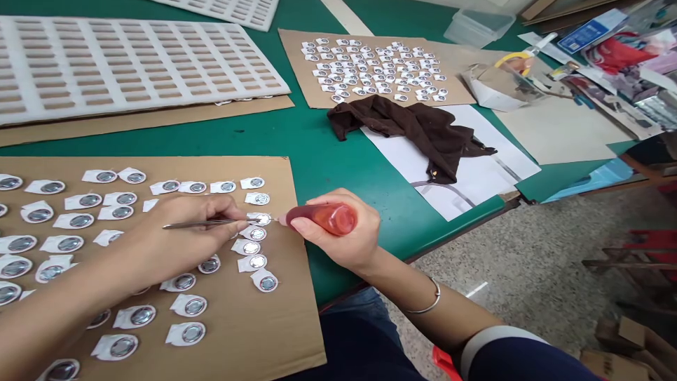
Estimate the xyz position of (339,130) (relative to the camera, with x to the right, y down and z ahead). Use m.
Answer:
(0.002, -0.139, 0.378)

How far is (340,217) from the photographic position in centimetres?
19.3

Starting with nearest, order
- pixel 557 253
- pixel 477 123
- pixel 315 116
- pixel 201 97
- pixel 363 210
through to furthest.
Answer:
pixel 363 210 → pixel 201 97 → pixel 315 116 → pixel 477 123 → pixel 557 253

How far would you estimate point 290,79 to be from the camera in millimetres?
410

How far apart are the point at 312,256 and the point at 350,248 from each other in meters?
0.078

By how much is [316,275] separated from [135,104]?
389 millimetres

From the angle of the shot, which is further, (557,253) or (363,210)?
(557,253)

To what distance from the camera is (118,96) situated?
270 millimetres

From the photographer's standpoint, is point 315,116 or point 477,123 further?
point 477,123

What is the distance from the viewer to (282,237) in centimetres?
26.6

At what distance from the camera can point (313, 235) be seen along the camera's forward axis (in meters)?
0.197

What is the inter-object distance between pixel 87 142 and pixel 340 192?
13.43 inches

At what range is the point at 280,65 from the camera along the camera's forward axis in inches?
16.44

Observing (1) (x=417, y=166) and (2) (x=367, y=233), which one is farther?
(1) (x=417, y=166)

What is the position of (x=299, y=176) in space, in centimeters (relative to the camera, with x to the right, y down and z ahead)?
(-5.9, -2.7, 32.0)

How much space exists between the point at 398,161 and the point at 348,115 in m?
0.141

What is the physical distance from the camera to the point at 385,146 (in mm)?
407

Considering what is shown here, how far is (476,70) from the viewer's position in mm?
606

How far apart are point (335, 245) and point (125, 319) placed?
0.678ft

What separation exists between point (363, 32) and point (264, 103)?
0.436 metres

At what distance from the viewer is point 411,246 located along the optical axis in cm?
33.3

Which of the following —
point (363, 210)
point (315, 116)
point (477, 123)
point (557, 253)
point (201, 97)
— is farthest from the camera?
point (557, 253)

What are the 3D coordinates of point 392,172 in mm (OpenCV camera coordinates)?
(92, -42, 384)
